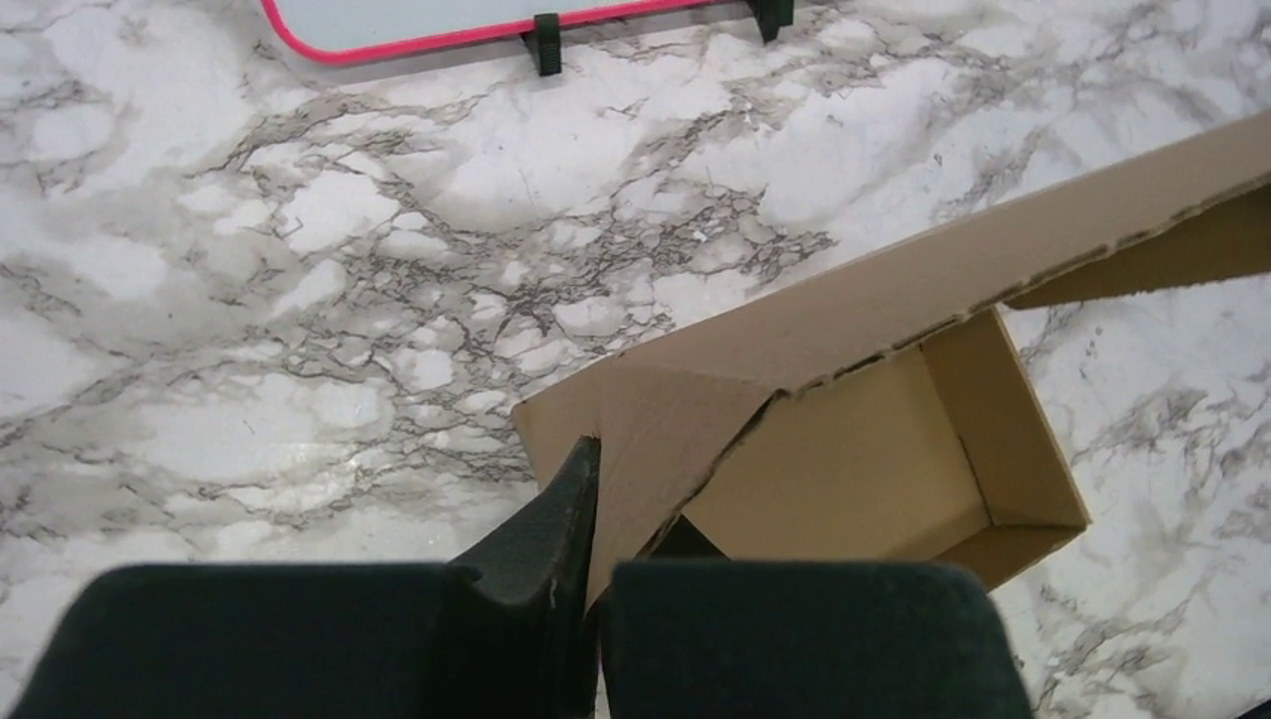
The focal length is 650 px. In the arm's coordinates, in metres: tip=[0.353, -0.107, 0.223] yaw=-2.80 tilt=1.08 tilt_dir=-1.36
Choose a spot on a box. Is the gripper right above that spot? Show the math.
Box: at (823, 423)
Going straight down, the gripper lands at: (532, 476)
Offset right in the picture: about 0.170 m
Offset up in the picture: about 0.032 m
Picture right, in the arm's axes = (cos(yaw), sin(yaw)) = (cos(-2.80), sin(-2.80)) = (-0.942, -0.335)
Picture up, in the arm's axes = (-sin(yaw), cos(yaw)) = (0.335, -0.942)
Move = offset right * picture right + offset up * picture up = 0.170 * (-0.942, -0.335) + 0.032 * (0.335, -0.942) = (-0.149, -0.087) m
Goal = tip + move = (0.353, -0.107) + (-0.149, -0.087) = (0.204, -0.194) m
Distance to move = sqrt((-0.149)^2 + (-0.087)^2) = 0.173 m
Lined up (within 0.02 m)? 0.173 >= 0.02, so no
